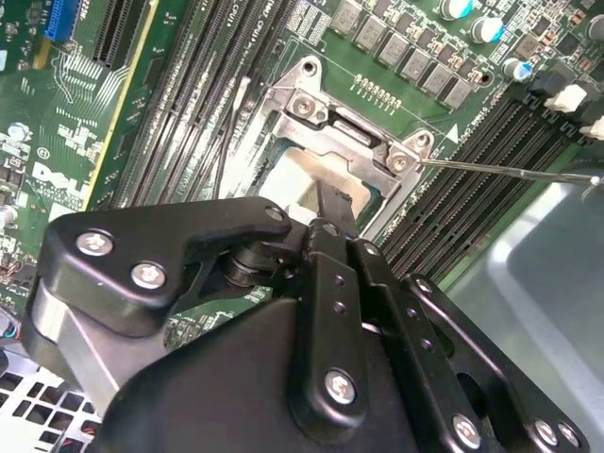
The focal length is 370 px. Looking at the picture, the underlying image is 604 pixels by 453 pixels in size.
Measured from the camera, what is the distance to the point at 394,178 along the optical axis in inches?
6.38

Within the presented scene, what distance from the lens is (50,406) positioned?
0.780 feet

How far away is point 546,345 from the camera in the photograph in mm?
141

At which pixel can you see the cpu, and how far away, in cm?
(297, 179), 16.2 cm

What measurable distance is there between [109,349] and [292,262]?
0.198 ft

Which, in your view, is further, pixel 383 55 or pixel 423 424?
pixel 383 55

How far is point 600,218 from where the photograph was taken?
0.148m

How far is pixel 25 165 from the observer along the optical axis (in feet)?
0.544

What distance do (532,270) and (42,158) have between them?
0.732ft

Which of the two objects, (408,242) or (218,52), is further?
(408,242)

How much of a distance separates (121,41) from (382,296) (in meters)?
0.127

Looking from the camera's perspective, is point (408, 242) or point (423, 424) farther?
point (408, 242)

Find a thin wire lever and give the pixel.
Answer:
(500, 170)

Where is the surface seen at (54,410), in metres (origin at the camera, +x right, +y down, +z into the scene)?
(-0.159, 0.120, 0.238)

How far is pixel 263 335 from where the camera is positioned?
7.4cm

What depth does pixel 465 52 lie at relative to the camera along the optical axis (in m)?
0.143

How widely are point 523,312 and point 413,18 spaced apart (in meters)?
0.127

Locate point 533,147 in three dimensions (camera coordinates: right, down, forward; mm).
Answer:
(100, -33, 159)

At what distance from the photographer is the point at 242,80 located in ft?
0.484
